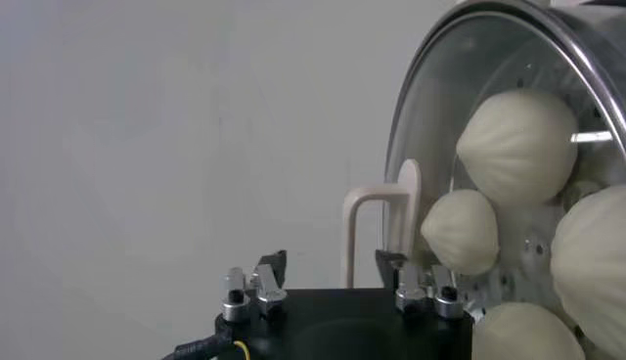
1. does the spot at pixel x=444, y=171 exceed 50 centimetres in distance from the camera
no
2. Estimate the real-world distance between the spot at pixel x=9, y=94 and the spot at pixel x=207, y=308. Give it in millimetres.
482 millimetres
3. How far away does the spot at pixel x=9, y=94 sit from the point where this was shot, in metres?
0.525 metres
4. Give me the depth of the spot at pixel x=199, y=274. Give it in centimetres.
54.7 centimetres
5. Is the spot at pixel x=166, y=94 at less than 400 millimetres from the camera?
no
